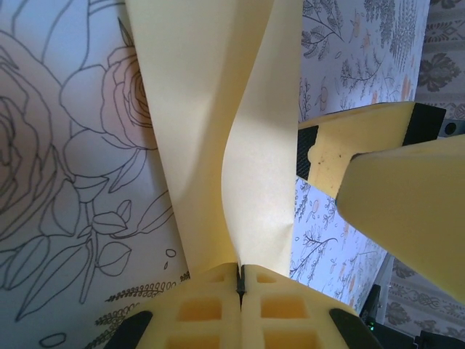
Could you tell me the side and height adjustment to line the gripper up with the yellow paper at x=197, y=46?
Answer:
12 millimetres left; 70 millimetres up
By how much should the gripper move forward to bring its tips level with the yellow paper at x=197, y=46?
Answer:
16 millimetres
